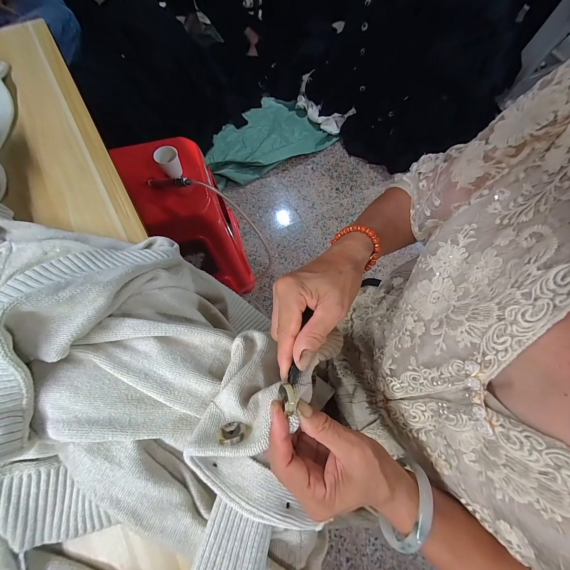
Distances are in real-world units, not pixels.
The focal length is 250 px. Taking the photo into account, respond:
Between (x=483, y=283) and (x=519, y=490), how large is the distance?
0.496 feet

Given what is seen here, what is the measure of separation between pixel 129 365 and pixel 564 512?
35.2 cm

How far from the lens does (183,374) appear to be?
0.263 m

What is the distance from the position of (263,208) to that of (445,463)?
120.5 centimetres

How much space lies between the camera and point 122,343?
27.2 centimetres

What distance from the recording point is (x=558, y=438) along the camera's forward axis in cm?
16.6

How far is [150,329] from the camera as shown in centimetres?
26.8

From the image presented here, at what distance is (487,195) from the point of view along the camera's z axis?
0.678ft

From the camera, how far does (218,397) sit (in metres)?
0.257

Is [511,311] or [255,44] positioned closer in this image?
[511,311]

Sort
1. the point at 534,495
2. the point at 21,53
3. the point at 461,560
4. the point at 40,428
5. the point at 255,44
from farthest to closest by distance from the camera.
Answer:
the point at 255,44
the point at 21,53
the point at 40,428
the point at 461,560
the point at 534,495

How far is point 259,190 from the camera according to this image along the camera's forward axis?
4.332 feet

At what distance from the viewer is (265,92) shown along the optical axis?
1.545 metres

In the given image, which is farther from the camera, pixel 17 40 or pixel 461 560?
pixel 17 40

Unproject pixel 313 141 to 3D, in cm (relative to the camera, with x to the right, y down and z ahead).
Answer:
(16.4, -81.8, 144.0)

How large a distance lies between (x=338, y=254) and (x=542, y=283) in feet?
0.478

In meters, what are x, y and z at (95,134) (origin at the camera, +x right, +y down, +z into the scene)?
(-0.347, -0.275, 0.462)

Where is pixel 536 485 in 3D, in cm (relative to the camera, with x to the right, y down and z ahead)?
(17.0, 13.6, 17.1)

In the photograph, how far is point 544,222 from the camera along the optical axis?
0.555ft

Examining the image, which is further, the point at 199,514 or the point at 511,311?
the point at 199,514

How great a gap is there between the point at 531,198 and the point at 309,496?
0.273m

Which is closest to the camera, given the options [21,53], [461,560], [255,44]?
[461,560]

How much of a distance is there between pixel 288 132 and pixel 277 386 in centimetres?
156.1
